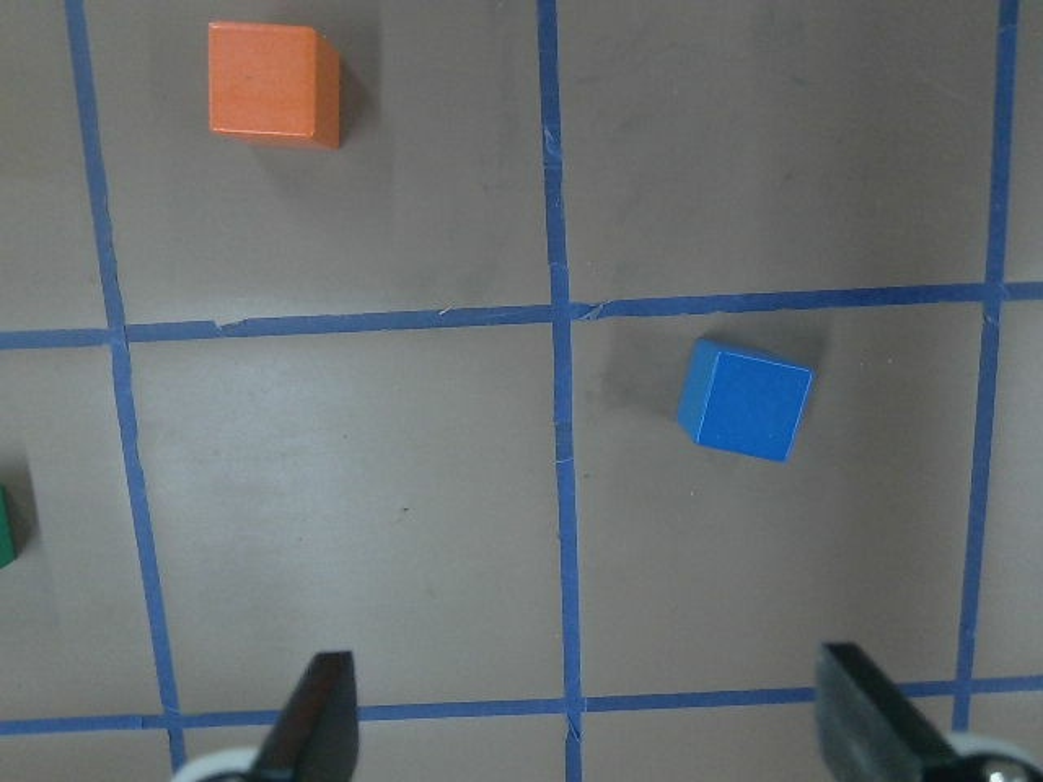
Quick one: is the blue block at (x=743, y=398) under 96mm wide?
Yes

